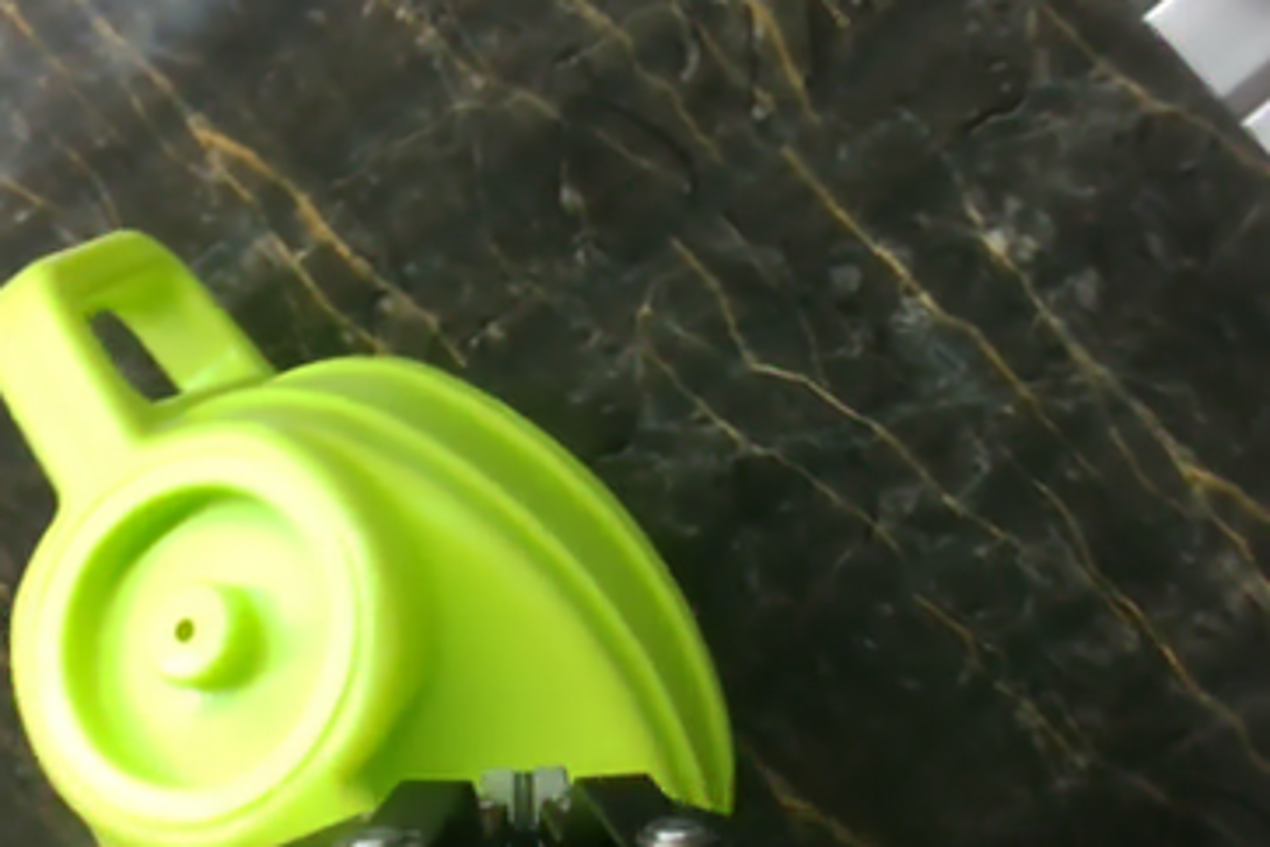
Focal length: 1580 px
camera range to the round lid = 303 mm.
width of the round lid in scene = 77 mm.
